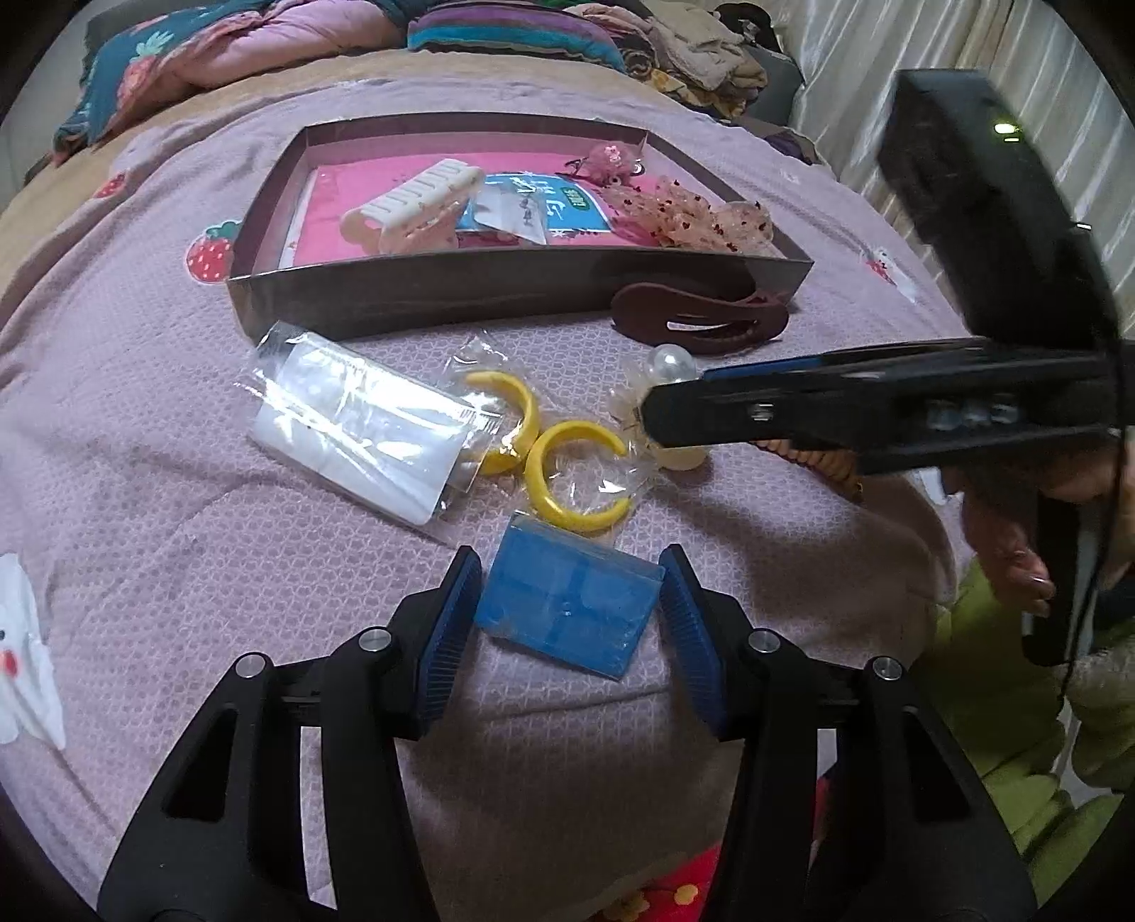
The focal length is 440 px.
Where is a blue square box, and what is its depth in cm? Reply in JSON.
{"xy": [577, 600], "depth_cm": 10.0}
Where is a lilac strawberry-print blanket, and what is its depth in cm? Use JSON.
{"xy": [593, 773], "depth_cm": 9.6}
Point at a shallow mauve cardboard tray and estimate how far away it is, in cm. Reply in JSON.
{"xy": [372, 296], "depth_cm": 14.4}
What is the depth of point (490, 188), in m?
0.22
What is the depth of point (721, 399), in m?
0.11
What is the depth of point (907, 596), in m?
0.15
